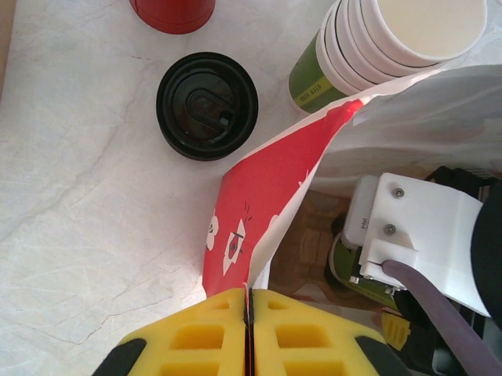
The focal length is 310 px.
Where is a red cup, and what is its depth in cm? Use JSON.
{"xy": [169, 16], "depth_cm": 29.5}
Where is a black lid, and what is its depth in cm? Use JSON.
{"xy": [206, 95], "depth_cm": 27.9}
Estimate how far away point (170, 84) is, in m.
0.261
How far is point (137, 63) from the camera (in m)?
0.313
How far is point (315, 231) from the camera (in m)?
0.299
